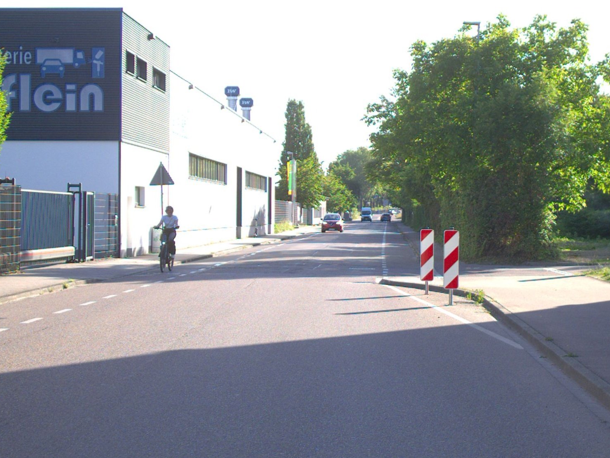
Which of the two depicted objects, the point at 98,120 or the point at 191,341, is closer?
the point at 191,341

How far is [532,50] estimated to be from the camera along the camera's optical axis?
160ft

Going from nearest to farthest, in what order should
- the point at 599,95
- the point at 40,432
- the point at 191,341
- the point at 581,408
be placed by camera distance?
the point at 40,432, the point at 581,408, the point at 191,341, the point at 599,95

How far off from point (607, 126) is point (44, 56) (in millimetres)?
19317

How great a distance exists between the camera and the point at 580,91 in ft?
172

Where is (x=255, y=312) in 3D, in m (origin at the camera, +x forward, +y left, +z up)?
(21.79, 0.77, -1.27)

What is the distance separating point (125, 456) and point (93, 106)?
38.7 metres

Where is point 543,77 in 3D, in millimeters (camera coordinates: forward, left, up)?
(47602, -8069, 5096)

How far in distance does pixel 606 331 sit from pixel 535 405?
6669 millimetres

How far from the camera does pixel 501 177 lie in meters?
47.3

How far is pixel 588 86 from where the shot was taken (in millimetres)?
50361

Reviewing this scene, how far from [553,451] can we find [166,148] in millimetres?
44740

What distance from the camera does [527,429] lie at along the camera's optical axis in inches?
409

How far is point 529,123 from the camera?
45.8 m

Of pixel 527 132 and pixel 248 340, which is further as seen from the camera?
pixel 527 132

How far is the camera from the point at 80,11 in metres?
46.8

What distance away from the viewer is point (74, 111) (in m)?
47.0

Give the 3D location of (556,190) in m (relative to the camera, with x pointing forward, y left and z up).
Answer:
(46.29, -8.26, 1.25)

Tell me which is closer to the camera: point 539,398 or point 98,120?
point 539,398

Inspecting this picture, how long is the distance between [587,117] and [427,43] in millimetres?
7094

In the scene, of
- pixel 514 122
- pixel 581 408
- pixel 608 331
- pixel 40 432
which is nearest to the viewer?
pixel 40 432

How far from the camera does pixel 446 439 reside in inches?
390

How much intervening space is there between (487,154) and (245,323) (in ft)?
99.4
